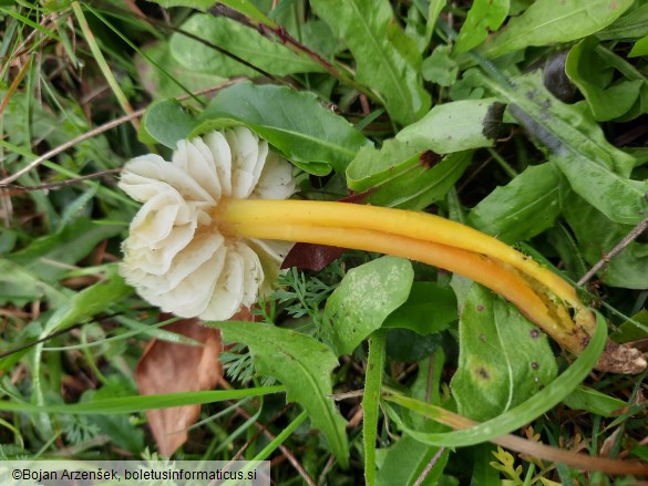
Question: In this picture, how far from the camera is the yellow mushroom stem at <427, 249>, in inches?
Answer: 6.3 inches

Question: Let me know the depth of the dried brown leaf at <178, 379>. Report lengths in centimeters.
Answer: 19.0 centimeters

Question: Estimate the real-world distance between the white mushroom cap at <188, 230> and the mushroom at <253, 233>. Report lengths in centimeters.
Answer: 1.3 centimeters

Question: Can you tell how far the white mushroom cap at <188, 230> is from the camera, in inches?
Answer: 6.2 inches

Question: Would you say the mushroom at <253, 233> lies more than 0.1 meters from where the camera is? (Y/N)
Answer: Y

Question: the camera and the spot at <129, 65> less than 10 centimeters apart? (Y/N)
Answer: N

